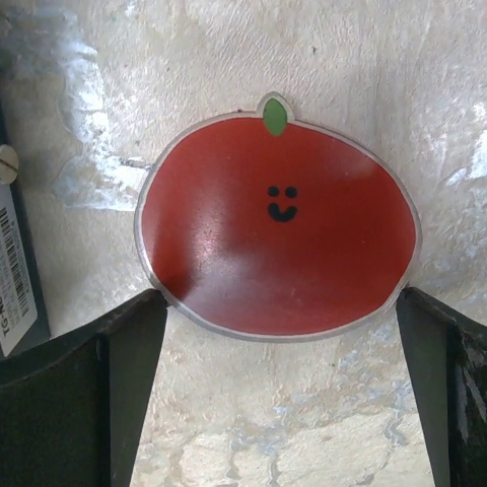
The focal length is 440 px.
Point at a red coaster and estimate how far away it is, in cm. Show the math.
Position in the image: (279, 230)
Opposite edges: (159, 159), (390, 303)
Apparent size = sqrt((390 - 159)^2 + (303 - 159)^2) = 272 px
Physical size: about 8.7 cm
Depth = focal length * physical size / apparent size = 440 * 8.7 / 272 = 14.1 cm
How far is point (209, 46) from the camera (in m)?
0.112
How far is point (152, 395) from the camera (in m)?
0.178
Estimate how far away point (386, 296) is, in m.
0.149
